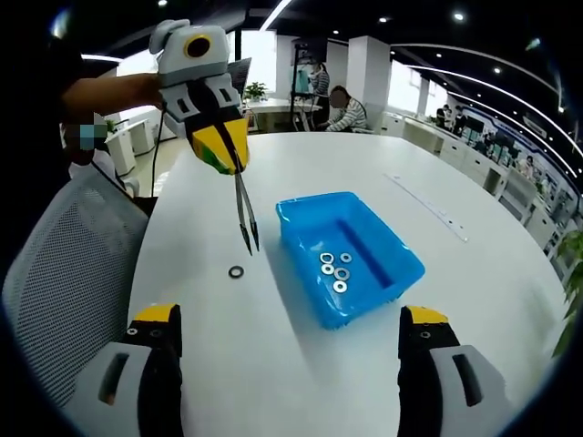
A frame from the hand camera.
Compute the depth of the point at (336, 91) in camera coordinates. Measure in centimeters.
around 171.7cm
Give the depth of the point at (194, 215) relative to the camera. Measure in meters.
around 0.308m
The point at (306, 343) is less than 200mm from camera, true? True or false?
true
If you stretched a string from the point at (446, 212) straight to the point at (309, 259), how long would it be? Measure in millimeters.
around 403mm
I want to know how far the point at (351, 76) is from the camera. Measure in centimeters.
around 314.9cm
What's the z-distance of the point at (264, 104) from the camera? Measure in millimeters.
around 2045mm
